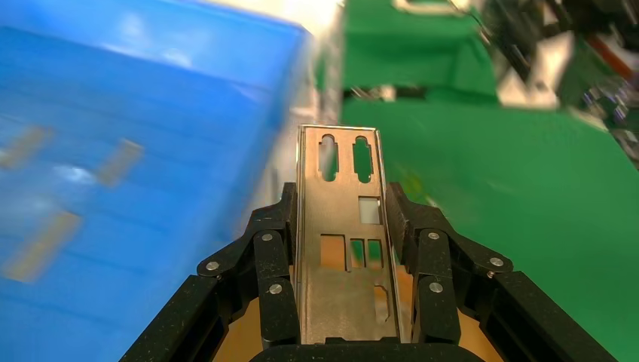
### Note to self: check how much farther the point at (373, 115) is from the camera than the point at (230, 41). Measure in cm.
46.3 cm.

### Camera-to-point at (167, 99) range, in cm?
30.0 cm.

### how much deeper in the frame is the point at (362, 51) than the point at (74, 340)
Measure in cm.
103.3 cm.

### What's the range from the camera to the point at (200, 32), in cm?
30.0 cm.

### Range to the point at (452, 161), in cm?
65.4 cm.

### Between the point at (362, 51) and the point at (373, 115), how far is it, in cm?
55.7 cm.

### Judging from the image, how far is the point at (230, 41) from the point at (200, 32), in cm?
2.8 cm.

